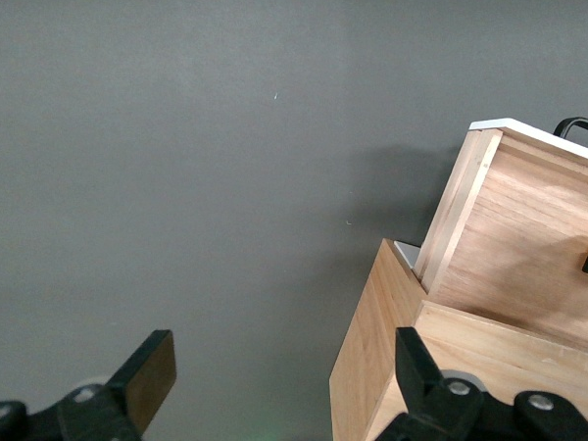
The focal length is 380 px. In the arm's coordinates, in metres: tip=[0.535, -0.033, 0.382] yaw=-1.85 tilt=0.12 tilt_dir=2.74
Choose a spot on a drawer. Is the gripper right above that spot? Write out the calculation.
Drawer: at (522, 256)
Going straight down, the gripper lands at: (307, 196)
Gap right in the picture ≈ 0.252 m
Gap up in the picture ≈ -0.053 m
Picture right, in the arm's axes = (cos(yaw), sin(yaw)) = (cos(-1.85), sin(-1.85)) = (-0.276, -0.961)
Picture up, in the arm's axes = (-sin(yaw), cos(yaw)) = (0.961, -0.276)
Move = gap right * picture right + gap up * picture up = 0.252 * (-0.276, -0.961) + (-0.053) * (0.961, -0.276) = (-0.120, -0.228) m
Goal = tip + move = (0.535, -0.033) + (-0.120, -0.228) = (0.415, -0.261) m
Length of the move = sqrt((-0.120)^2 + (-0.228)^2) = 0.258 m
Lined up (within 0.02 m)? 0.258 >= 0.02, so no
